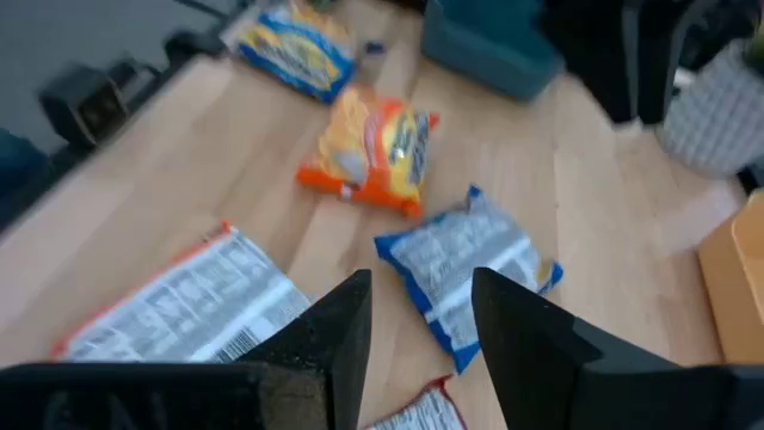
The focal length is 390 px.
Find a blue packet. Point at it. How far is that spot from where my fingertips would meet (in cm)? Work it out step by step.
Where the fingertips would meet: at (421, 283), depth ≈ 10.9 cm
Blue packet: at (295, 43), depth ≈ 41.8 cm
Ahead = object depth - fingertip depth = 41.8 - 10.9 = 30.9 cm
Right of the fingertips ≈ -10.6 cm
Down from the fingertips ≈ -20.7 cm
Straight-line distance = sqrt(ahead^2 + right^2 + down^2) = sqrt(30.9^2 + (-10.6)^2 + (-20.7)^2) = 38.7 cm
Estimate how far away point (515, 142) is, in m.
0.46
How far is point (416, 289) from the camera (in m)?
0.29
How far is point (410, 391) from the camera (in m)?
0.27
